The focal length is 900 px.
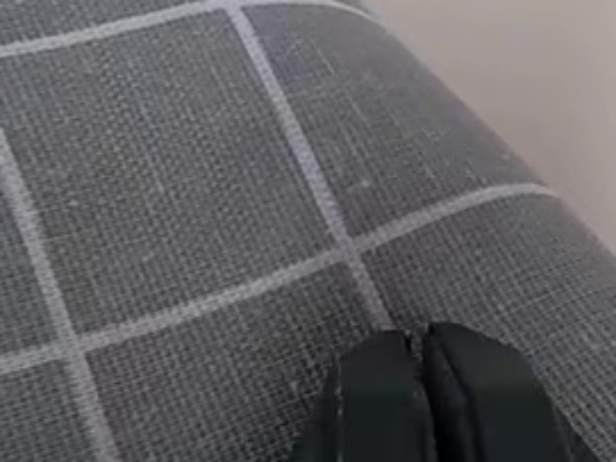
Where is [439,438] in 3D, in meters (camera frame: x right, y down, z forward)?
(0.011, 0.018, 0.075)

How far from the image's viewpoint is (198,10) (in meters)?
0.119

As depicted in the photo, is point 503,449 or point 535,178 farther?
point 535,178

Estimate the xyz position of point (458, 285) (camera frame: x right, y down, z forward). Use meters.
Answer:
(0.017, 0.006, 0.101)

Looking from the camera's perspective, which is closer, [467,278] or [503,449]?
[503,449]

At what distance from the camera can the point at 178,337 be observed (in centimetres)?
9.3

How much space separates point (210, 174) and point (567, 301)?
0.043m

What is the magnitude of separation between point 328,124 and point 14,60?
0.123 feet

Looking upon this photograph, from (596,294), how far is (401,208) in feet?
0.082

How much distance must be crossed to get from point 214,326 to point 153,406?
0.011m

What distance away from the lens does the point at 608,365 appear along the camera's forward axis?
95 mm

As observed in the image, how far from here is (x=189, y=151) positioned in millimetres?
106

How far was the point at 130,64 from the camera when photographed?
112mm

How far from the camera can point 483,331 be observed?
0.097 m

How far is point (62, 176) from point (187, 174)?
1.4cm

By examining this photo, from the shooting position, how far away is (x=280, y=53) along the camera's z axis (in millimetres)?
118

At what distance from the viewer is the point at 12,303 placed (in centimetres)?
9.2

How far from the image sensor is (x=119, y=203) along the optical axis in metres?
0.101

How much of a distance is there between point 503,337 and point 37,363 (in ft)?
0.158

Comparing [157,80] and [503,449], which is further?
[157,80]

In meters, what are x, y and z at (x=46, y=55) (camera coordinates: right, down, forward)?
(-0.031, -0.021, 0.110)
